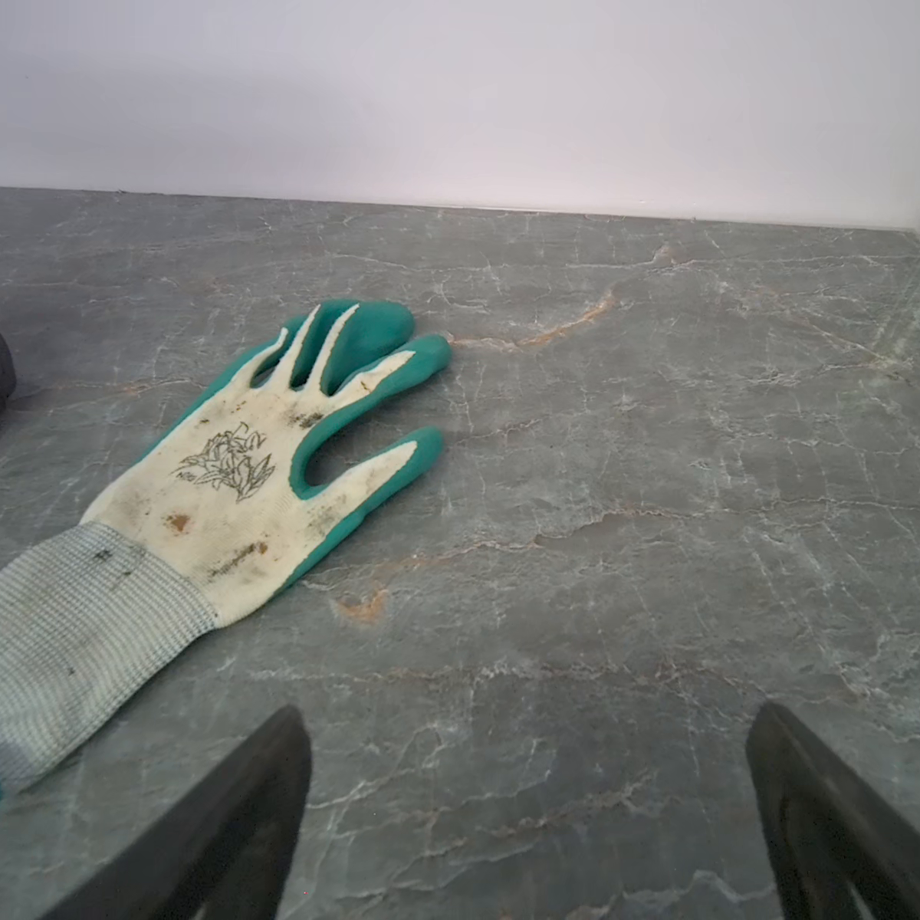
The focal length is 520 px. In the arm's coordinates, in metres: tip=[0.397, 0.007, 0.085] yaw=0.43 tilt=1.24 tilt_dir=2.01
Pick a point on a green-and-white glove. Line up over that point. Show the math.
Green-and-white glove: pixel (199, 510)
Going straight down, the gripper lands at: (533, 828)
Gap right in the image: about -0.127 m
Gap up in the image: about 0.089 m
Image right, in the arm's axes = (cos(yaw), sin(yaw)) = (cos(0.43), sin(0.43)) = (0.909, 0.417)
Image up, in the arm's axes = (-sin(yaw), cos(yaw)) = (-0.417, 0.909)
Move = gap right * image right + gap up * image up = -0.127 * (0.909, 0.417) + 0.089 * (-0.417, 0.909) = (-0.153, 0.028) m
Target = tip + move = (0.397, 0.007) + (-0.153, 0.028) = (0.244, 0.035) m
Length of the move = sqrt((-0.153)^2 + 0.028^2) = 0.156 m
Lined up already (within 0.02 m)? 0.156 >= 0.02, so no
